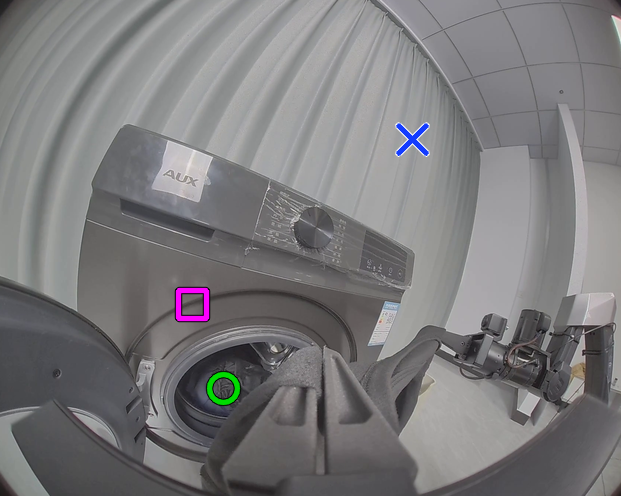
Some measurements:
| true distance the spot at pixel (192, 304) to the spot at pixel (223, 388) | 14 in. |
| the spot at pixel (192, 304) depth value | 9 in. |
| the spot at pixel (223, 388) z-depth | 16 in. |
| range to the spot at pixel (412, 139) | 46 in. |
